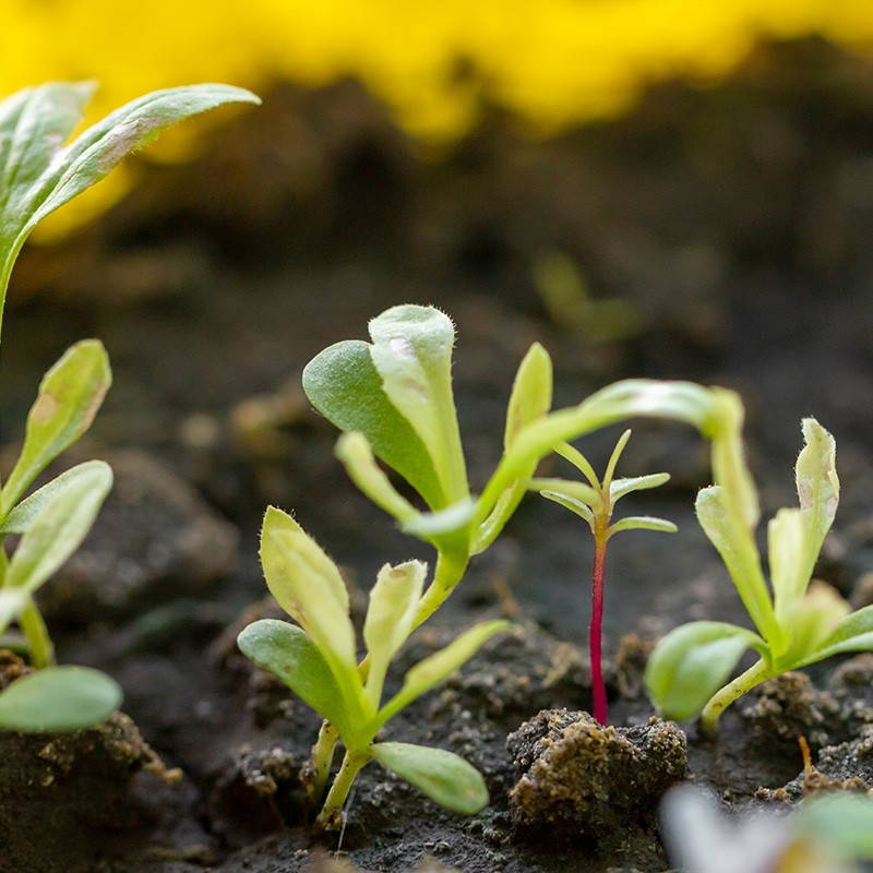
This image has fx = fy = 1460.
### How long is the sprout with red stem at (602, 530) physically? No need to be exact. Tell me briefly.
Looks like 3 cm.

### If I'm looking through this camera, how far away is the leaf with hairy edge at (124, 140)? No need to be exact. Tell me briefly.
Its depth is about 16 cm.

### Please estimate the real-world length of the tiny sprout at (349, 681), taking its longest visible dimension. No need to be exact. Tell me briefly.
4 cm end to end.

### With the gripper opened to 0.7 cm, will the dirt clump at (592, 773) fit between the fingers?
no

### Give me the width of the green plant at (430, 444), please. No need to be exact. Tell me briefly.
4 cm or so.

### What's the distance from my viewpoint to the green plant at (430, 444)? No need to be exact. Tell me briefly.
Around 15 cm.

